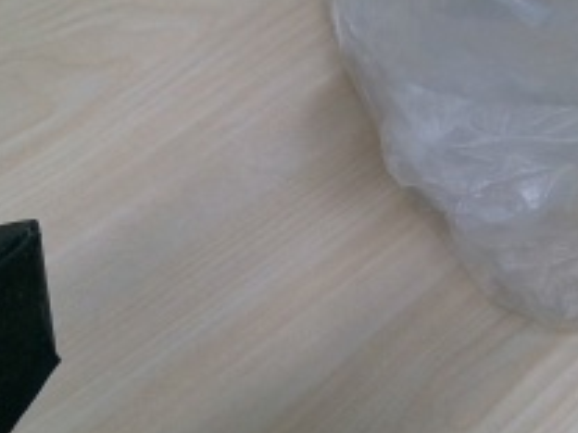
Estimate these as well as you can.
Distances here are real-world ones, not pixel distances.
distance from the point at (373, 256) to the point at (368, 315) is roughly 20 mm
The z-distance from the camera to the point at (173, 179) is 198 mm.
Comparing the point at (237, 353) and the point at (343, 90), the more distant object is the point at (343, 90).
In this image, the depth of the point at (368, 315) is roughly 185 mm.
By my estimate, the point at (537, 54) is 233 mm from the camera.
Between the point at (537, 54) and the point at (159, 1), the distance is 145 mm.
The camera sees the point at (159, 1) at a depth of 228 mm.
